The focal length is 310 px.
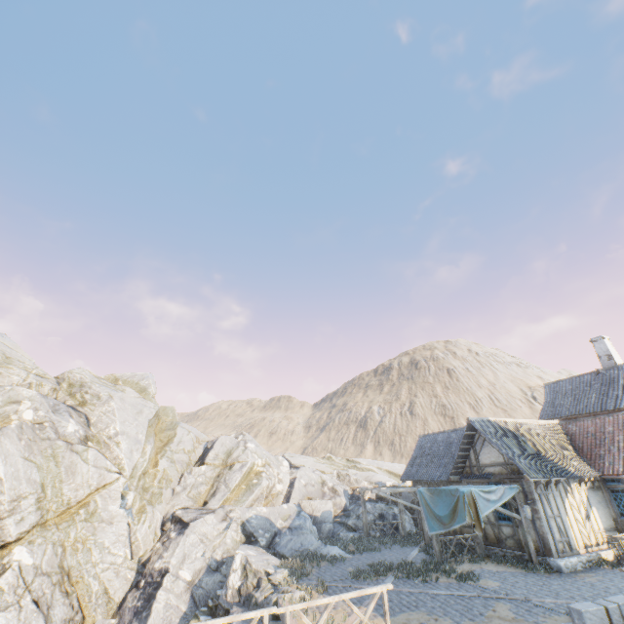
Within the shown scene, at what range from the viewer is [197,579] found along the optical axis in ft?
51.8

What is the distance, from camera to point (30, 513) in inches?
583

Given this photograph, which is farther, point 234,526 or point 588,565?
point 234,526

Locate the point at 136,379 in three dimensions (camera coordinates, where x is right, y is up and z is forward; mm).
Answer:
(-15133, -5827, 26828)

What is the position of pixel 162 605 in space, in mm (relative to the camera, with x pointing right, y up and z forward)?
(-6952, -13654, 14492)

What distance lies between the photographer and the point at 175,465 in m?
23.2

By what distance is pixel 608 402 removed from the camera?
67.5ft

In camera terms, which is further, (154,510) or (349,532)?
(349,532)

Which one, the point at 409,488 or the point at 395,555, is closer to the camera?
the point at 395,555

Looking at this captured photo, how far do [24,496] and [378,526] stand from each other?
20.8 meters

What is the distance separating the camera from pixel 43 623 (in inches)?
506

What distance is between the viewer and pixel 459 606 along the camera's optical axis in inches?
392

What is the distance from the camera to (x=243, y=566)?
545 inches

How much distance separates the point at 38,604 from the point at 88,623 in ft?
8.39

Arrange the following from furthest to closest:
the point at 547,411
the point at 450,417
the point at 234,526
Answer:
the point at 450,417
the point at 547,411
the point at 234,526

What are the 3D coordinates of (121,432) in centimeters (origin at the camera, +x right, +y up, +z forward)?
(-1270, -802, 2078)

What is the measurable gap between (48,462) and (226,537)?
10.5 metres

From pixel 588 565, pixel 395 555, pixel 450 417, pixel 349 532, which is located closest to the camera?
pixel 588 565

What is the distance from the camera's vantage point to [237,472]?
22547mm

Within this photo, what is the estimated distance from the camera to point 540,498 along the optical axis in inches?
562

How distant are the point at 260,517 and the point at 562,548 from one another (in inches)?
611

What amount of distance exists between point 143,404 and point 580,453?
2938 centimetres

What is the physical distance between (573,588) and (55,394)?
29.1 meters
